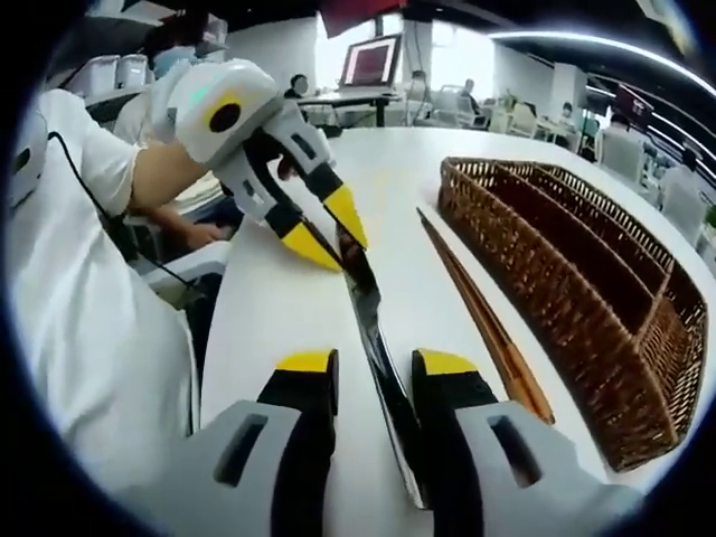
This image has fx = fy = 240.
Weighing pixel (x=451, y=276) against pixel (x=467, y=121) for camera distance, the nearer is pixel (x=451, y=276).
Weighing pixel (x=194, y=346) against pixel (x=375, y=280) for camera distance, the nearer is pixel (x=375, y=280).
Weighing pixel (x=248, y=379) against pixel (x=176, y=229) for camera distance, the nearer is pixel (x=248, y=379).
